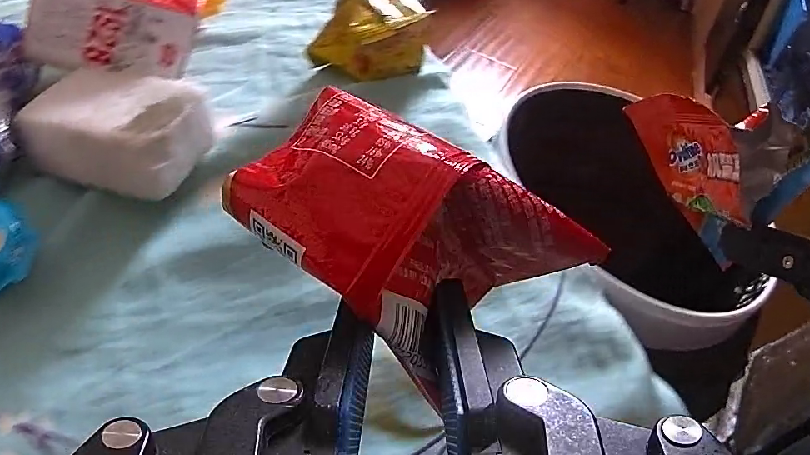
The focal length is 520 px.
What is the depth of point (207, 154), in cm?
20.6
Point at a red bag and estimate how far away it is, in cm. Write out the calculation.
Position in the image: (398, 222)
Opposite edges: (341, 298), (472, 155)
Apparent size = sqrt((472 - 341)**2 + (298 - 155)**2) = 194 px
Real size ~ 3.9 cm
Depth = focal length * real size / apparent size = 520 * 3.9 / 194 = 10.5 cm
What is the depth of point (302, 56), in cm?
28.1
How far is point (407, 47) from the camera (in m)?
0.260
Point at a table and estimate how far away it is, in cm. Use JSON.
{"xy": [132, 284], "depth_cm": 15.9}
